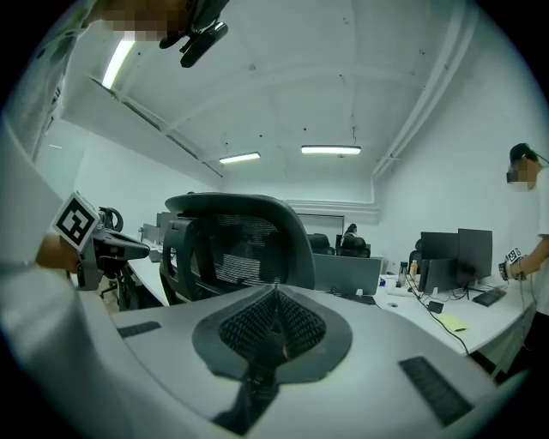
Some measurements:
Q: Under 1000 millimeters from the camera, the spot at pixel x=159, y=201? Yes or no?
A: no
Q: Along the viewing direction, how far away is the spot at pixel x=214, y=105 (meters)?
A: Approximately 2.011 meters.
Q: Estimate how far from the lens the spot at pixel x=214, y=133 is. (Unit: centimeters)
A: Looks like 283.9 centimeters.
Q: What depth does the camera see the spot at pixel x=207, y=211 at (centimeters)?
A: It's roughly 16.6 centimeters from the lens.
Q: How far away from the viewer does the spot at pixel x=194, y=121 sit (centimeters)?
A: About 237.0 centimeters from the camera.
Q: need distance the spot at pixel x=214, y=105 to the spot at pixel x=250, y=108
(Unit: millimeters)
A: About 759 millimeters apart.
